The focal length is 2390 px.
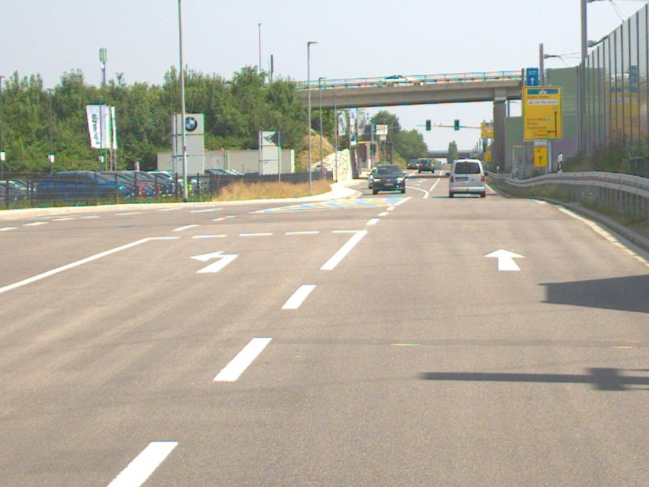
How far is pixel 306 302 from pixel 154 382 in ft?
21.7

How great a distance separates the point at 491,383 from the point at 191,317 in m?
5.88

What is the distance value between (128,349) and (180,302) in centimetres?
483

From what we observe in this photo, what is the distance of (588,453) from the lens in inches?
459

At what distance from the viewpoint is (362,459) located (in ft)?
37.3

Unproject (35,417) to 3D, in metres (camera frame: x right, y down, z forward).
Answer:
(-1.60, 0.96, 13.38)

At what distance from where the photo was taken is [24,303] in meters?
23.0

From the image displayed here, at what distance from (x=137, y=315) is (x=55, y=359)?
368 cm

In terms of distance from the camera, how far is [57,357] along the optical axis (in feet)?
56.4

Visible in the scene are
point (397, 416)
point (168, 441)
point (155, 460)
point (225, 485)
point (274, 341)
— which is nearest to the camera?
point (225, 485)

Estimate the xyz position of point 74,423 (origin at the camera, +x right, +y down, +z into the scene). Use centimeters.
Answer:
(-136, 98, 1314)

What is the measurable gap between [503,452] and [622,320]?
874 centimetres

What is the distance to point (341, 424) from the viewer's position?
12.9 meters

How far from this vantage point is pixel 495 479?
1086 cm

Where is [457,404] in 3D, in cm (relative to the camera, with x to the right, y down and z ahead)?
(76, 92, 1377)

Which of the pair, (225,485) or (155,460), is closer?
(225,485)

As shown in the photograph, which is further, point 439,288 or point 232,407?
point 439,288

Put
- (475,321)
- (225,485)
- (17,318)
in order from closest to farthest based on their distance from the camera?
(225,485) < (475,321) < (17,318)

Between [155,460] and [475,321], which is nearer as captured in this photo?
[155,460]

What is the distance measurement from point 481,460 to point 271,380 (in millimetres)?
3885

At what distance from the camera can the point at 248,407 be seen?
536 inches

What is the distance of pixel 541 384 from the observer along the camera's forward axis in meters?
15.0

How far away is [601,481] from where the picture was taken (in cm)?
1077
